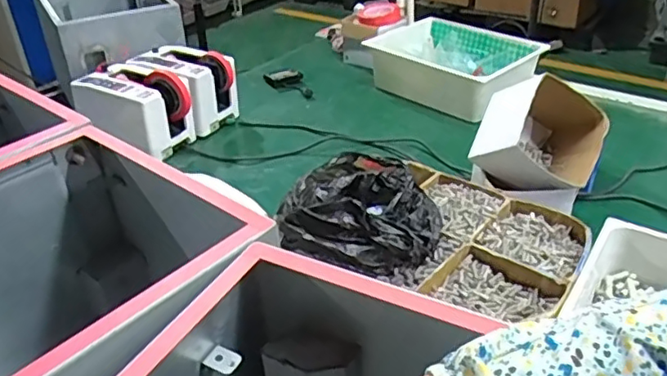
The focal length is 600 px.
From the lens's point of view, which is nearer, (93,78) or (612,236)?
(612,236)

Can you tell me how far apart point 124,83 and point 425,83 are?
2.059 ft

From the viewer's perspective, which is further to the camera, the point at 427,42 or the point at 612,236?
the point at 427,42

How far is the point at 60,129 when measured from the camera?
65.8 cm

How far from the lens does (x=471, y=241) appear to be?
0.772 m

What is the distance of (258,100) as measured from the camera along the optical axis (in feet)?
4.537

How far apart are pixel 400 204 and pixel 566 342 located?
0.492 m

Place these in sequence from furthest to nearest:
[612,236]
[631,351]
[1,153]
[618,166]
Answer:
1. [618,166]
2. [612,236]
3. [1,153]
4. [631,351]

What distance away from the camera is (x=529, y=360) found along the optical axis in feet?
1.077

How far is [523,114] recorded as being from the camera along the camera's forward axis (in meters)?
0.834

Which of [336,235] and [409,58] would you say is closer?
[336,235]

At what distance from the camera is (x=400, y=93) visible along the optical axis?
1.406m

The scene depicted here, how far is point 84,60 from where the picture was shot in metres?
1.406

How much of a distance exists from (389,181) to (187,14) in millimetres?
1798

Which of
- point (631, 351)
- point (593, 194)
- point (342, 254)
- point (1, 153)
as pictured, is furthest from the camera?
point (593, 194)

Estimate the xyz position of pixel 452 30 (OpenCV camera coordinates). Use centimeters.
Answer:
(28.9, -38.3, 145.7)

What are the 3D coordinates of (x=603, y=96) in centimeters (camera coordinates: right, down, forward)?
(62.6, -21.3, 138.9)

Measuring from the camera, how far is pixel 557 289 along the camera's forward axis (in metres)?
0.712

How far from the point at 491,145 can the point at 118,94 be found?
2.227 ft

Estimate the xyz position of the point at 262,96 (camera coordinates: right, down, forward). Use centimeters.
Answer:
(-16.6, -21.6, 140.6)

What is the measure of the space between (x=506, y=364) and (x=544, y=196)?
0.608 metres

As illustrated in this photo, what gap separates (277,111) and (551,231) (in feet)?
2.364

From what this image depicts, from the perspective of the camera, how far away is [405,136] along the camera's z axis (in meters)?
1.235
